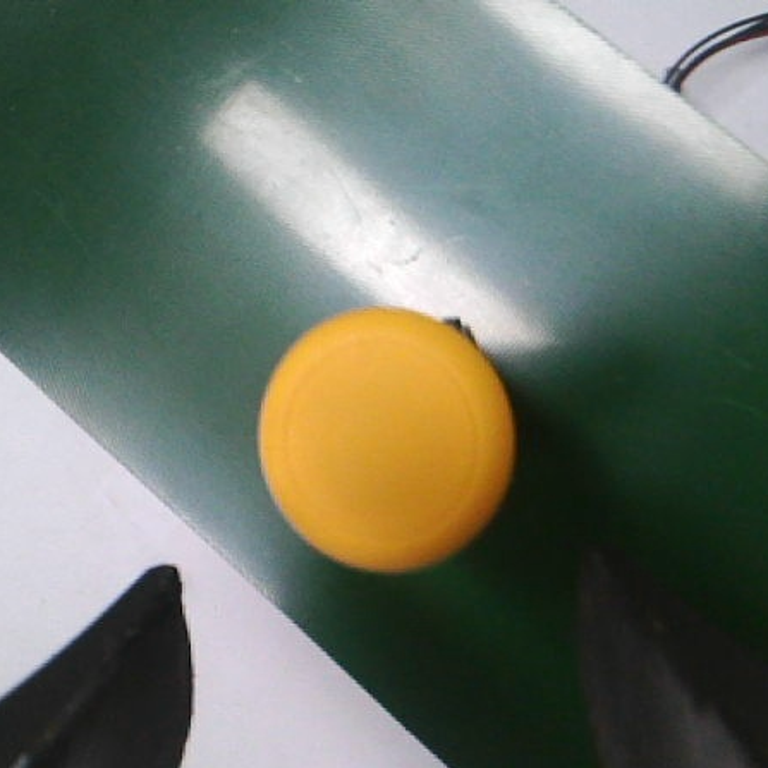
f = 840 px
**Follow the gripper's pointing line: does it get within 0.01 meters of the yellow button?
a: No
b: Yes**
a

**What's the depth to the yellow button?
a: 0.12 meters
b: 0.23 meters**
a

